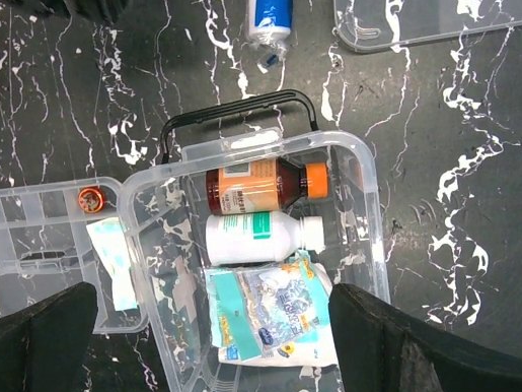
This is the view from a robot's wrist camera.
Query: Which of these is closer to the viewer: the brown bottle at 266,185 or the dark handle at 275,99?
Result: the dark handle
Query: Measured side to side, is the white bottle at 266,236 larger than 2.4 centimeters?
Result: yes
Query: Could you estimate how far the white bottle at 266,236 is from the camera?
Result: 33.4 centimeters
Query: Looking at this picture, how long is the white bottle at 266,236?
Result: 9.9 centimeters
